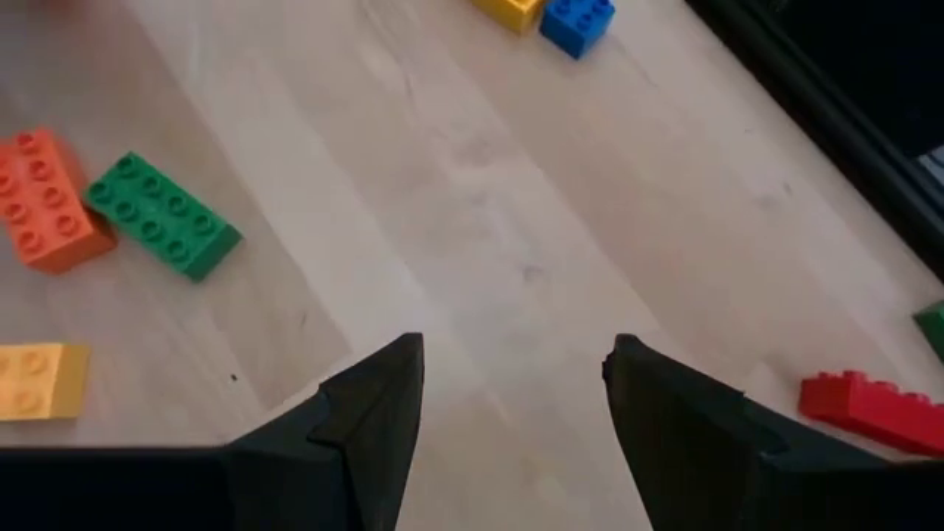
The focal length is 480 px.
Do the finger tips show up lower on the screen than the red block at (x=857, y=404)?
no
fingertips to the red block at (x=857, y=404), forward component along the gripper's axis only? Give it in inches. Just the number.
3.6
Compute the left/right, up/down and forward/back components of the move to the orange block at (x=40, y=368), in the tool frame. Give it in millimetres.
196 left, 55 down and 79 forward
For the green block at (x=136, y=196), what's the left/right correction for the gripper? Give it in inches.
6.8 left
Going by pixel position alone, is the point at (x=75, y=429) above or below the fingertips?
below
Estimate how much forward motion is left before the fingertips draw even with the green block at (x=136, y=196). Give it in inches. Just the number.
5.1
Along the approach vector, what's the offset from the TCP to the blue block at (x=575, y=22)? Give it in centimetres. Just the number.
21.7
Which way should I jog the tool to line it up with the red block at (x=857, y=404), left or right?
right
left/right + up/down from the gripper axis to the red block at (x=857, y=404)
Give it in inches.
6.7 right and 3.2 down
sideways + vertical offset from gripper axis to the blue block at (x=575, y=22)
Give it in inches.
2.0 right and 3.7 up
